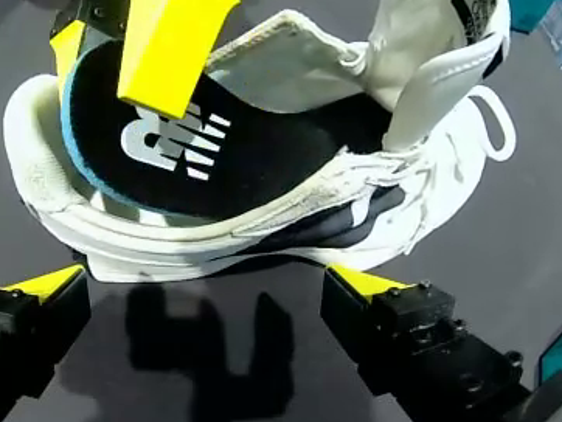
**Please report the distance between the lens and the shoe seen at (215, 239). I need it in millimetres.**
Roughly 115 millimetres

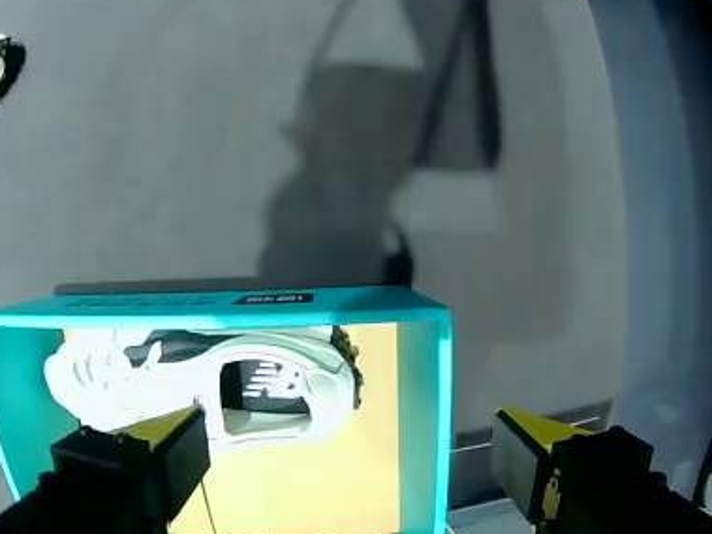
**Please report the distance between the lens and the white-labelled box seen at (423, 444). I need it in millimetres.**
Roughly 275 millimetres

